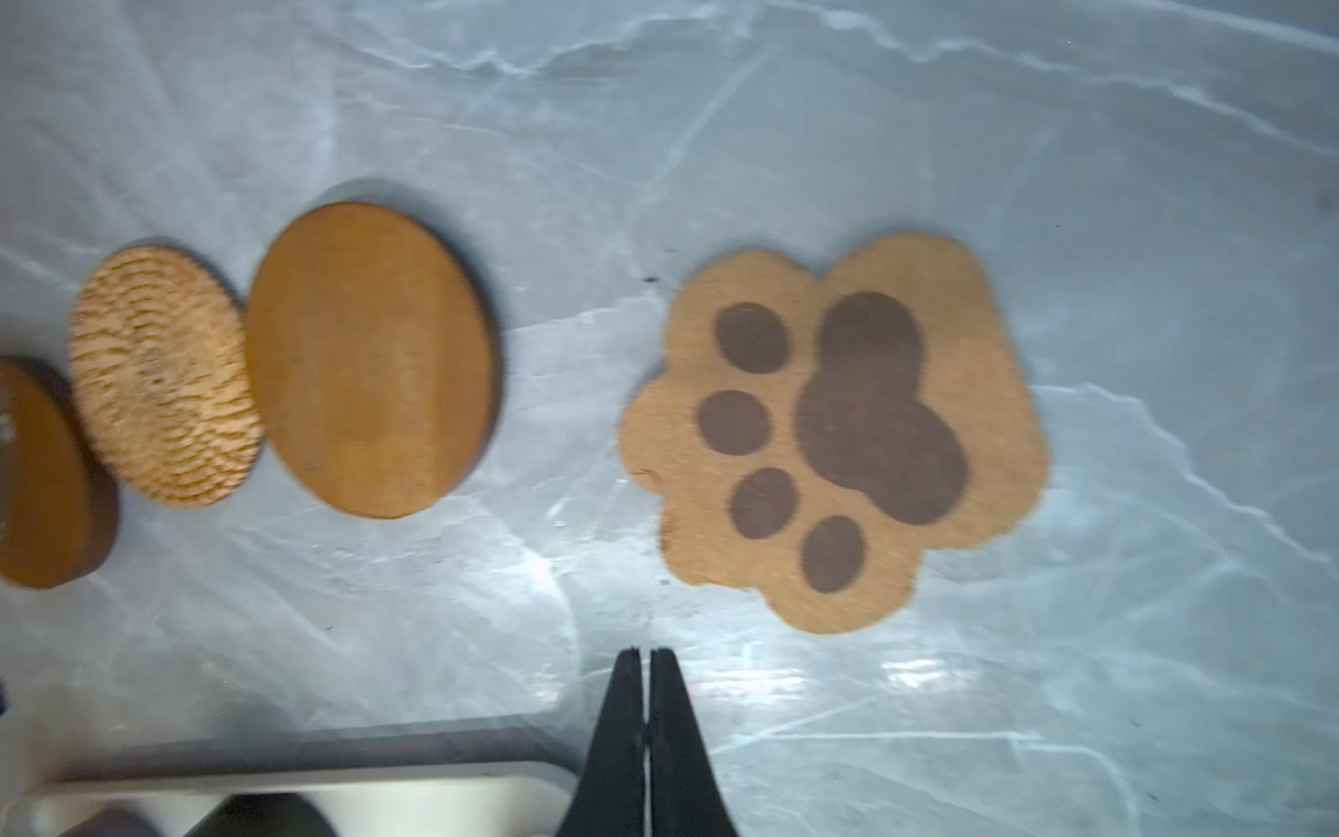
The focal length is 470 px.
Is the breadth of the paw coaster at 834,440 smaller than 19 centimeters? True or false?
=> true
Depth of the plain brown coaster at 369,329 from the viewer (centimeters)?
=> 17.3
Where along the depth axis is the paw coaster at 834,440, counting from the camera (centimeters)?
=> 14.8
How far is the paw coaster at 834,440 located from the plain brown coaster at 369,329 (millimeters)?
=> 167
